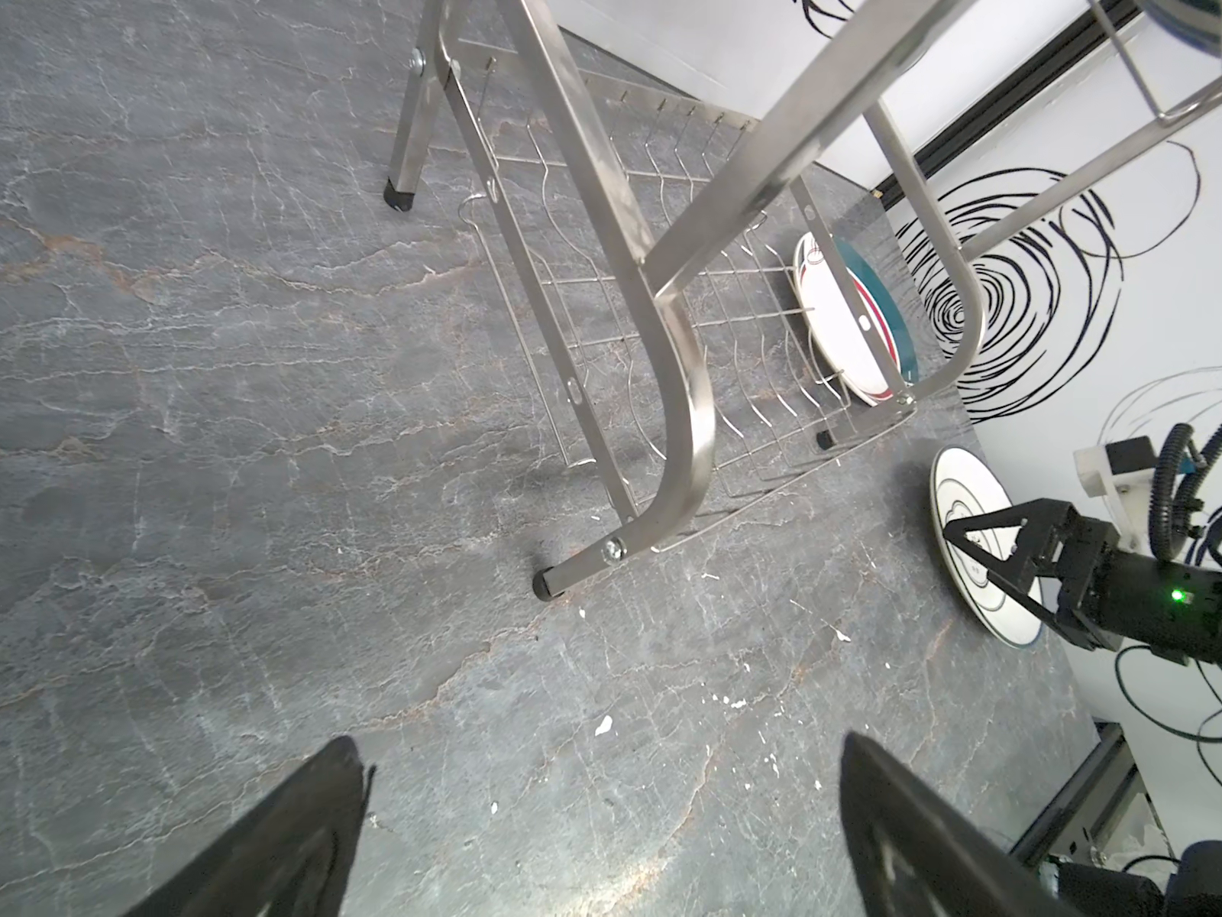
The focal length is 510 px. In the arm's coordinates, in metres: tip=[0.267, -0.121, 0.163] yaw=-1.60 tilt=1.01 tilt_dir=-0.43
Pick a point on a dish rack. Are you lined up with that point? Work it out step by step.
Dish rack: at (686, 413)
Where the gripper would land if lowered vertically: (402, 739)
Gap right in the picture ~ 0.040 m
Gap up in the picture ~ 0.087 m
Picture right, in the arm's axes = (cos(yaw), sin(yaw)) = (cos(-1.60), sin(-1.60)) = (-0.029, -1.000)
Picture up, in the arm's axes = (-sin(yaw), cos(yaw)) = (1.000, -0.029)
Move = gap right * picture right + gap up * picture up = 0.040 * (-0.029, -1.000) + 0.087 * (1.000, -0.029) = (0.086, -0.043) m
Goal = tip + move = (0.267, -0.121) + (0.086, -0.043) = (0.353, -0.164) m
Length of the move = sqrt(0.086**2 + (-0.043)**2) = 0.096 m
Lined up (within 0.02 m)? 0.096 >= 0.02, so no
